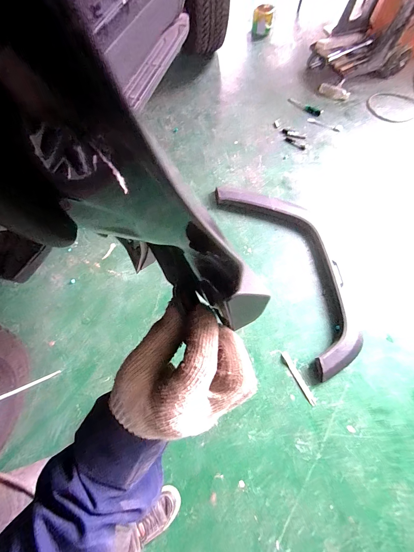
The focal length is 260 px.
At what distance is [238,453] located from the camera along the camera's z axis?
0.99 m

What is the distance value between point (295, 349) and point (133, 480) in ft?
3.42

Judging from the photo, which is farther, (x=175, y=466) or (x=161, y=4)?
(x=161, y=4)

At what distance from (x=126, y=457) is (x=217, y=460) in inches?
38.10

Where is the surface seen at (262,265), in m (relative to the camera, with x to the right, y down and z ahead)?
(0.287, -0.056, 1.339)

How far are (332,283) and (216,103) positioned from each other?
143.4cm

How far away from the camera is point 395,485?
0.93 meters

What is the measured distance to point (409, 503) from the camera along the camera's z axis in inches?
35.58

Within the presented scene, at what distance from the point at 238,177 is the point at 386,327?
3.581 ft

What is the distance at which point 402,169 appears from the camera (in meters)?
1.54

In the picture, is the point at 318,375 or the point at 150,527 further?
the point at 318,375

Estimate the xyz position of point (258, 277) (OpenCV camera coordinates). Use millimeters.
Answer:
(264, 8, 1314)

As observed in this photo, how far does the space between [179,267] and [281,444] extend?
1044 mm

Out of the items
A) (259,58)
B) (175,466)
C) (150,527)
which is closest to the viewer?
(150,527)

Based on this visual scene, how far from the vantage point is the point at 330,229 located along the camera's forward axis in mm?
1396

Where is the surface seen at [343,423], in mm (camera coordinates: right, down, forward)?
(540, 584, 1016)

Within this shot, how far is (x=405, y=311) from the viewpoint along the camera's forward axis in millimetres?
1192

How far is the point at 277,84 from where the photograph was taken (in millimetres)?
1806

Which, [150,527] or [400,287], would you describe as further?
[400,287]

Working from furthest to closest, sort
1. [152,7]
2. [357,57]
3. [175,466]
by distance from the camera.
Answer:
[357,57], [152,7], [175,466]

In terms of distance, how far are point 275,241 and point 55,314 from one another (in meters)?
1.16

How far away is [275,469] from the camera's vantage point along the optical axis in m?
0.97

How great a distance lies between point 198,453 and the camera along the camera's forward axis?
101.1cm
